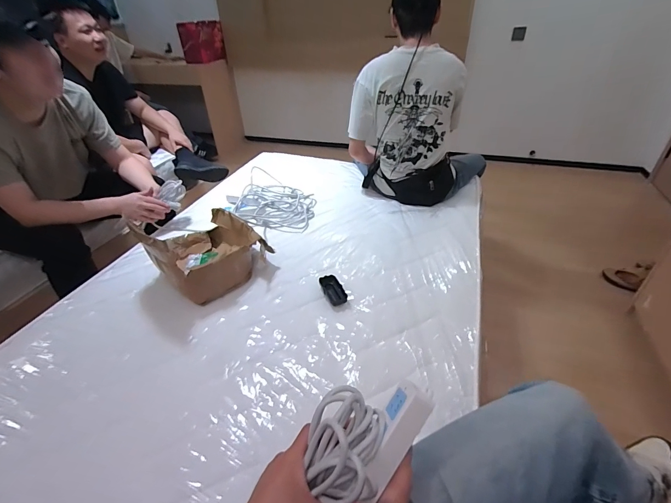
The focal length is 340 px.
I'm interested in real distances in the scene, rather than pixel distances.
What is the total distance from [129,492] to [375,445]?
1.651 feet

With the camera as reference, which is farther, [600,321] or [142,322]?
[600,321]

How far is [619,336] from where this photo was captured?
4.930ft

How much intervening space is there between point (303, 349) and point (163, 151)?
6.115 ft

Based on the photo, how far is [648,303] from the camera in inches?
56.73

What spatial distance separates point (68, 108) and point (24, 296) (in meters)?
0.748

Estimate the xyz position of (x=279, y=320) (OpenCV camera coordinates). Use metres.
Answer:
(-0.147, 0.183, 0.892)

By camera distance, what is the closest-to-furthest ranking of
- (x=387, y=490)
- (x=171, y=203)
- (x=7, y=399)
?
1. (x=387, y=490)
2. (x=7, y=399)
3. (x=171, y=203)

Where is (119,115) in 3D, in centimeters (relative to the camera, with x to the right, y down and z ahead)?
(-126.7, -79.7, 198.3)

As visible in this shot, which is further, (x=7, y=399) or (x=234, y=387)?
(x=7, y=399)

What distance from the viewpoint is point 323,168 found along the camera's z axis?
5.757 feet

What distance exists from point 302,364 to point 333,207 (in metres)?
0.762

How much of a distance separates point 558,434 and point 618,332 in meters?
1.473

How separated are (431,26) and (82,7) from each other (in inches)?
61.54

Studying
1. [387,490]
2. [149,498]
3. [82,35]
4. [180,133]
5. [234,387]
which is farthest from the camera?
[180,133]

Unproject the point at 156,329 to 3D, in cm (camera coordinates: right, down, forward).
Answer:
(-47.7, 20.8, 90.0)

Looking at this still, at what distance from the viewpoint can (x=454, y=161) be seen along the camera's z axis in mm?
1581

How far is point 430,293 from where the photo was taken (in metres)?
0.957

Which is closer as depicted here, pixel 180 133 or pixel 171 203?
pixel 171 203

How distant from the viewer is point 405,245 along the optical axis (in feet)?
3.733

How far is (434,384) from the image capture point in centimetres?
73.8

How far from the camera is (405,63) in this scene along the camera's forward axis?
47.28 inches

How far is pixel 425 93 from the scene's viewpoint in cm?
122.3
